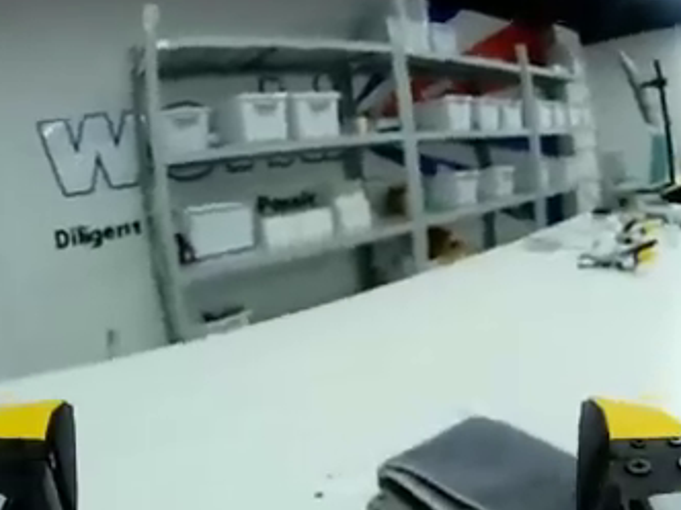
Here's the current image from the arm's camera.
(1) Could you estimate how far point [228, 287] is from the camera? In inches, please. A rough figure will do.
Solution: 106 in.
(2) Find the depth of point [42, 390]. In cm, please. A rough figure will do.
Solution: 69 cm.
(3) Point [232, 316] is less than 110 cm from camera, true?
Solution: Nope.
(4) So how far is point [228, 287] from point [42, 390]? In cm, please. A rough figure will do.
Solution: 200 cm.
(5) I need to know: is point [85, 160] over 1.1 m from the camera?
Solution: Yep.
